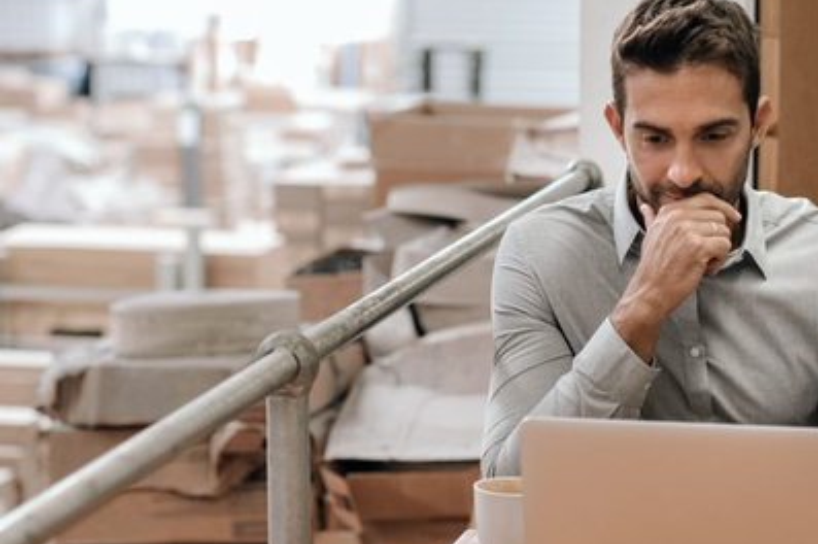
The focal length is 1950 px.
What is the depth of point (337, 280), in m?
4.266
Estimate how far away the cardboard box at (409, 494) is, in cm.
341.8
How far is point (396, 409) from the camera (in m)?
3.498
